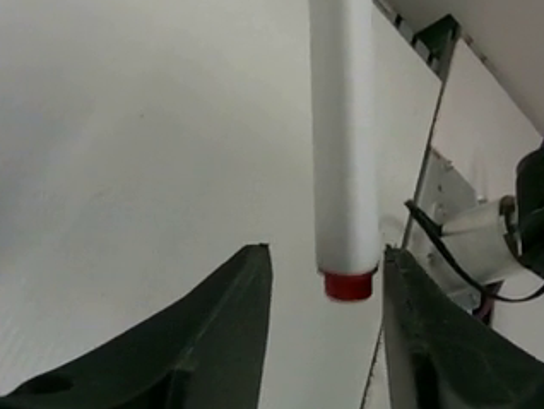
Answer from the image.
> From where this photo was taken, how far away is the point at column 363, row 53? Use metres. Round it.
Around 0.13 m.
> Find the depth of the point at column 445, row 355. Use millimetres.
Looks like 83 mm.
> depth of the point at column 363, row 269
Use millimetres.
132 mm from the camera.
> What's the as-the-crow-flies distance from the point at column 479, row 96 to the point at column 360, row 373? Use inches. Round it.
I'd say 16 in.
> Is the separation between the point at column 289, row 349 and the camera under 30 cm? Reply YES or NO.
NO
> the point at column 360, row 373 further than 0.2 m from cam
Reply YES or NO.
YES
